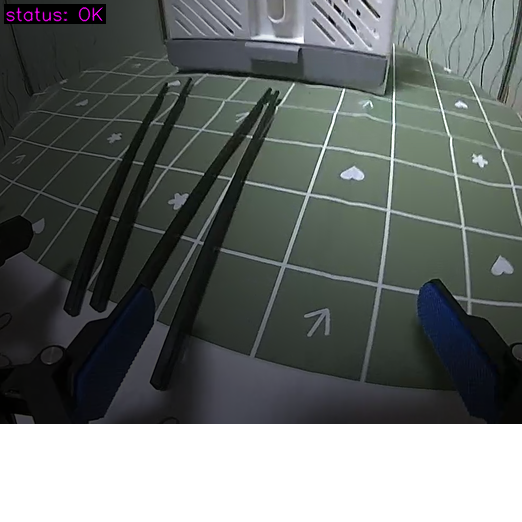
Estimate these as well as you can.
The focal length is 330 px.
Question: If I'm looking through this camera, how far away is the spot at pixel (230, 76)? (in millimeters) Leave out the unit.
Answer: 319

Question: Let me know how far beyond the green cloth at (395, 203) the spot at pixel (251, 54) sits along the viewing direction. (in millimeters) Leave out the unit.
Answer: 105

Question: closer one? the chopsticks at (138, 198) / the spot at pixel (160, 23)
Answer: chopsticks at (138, 198)

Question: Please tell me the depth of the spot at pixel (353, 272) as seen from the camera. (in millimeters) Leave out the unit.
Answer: 156

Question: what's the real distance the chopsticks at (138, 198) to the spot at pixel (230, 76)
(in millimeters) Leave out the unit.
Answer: 182

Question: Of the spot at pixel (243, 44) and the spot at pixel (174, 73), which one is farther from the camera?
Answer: spot at pixel (174, 73)

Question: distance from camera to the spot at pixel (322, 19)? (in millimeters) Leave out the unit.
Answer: 251

